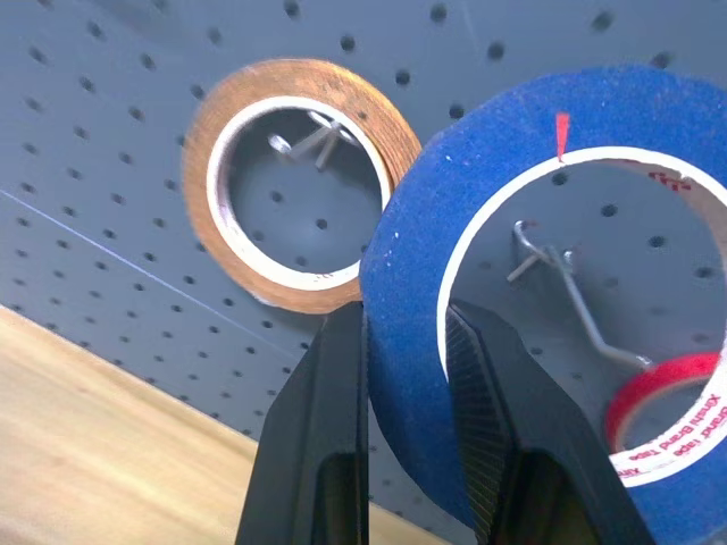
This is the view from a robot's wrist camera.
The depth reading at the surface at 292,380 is 7.2 cm.
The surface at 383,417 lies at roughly 9.4 cm from the camera.
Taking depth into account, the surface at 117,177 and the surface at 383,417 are 20.5 cm apart.
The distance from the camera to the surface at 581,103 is 9.1 cm.
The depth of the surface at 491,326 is 8.6 cm.
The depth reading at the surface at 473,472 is 7.5 cm.
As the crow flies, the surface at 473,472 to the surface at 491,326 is 2.6 cm.
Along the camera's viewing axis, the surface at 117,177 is 23.0 cm out.
